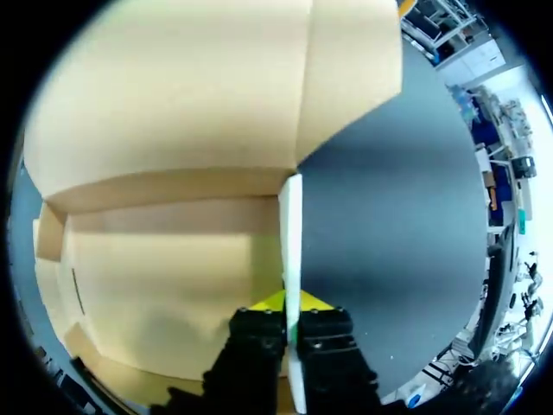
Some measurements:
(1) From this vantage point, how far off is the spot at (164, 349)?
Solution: Depth: 0.081 meters.
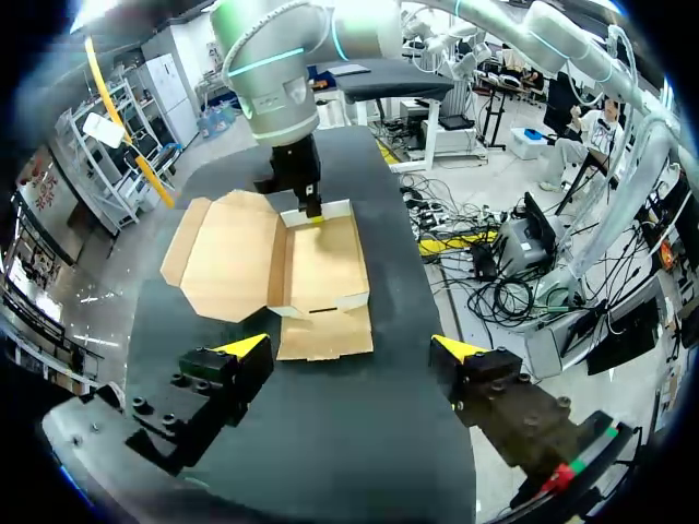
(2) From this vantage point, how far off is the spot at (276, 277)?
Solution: Depth: 0.360 meters.
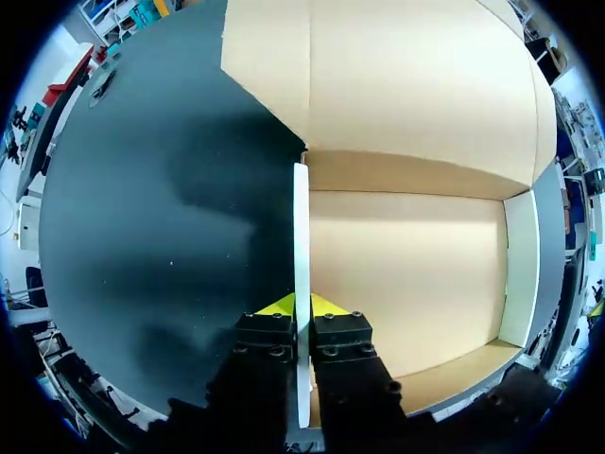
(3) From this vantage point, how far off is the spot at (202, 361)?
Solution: Depth: 0.107 meters.
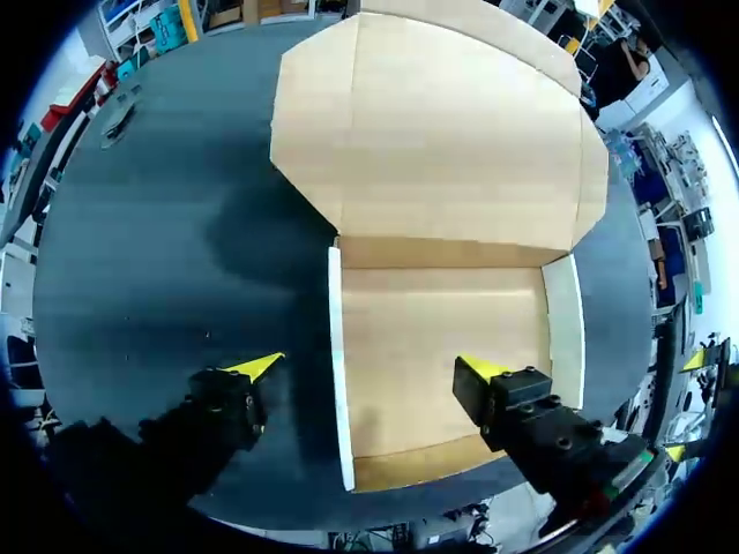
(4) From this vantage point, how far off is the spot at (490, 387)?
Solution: Depth: 0.070 meters.
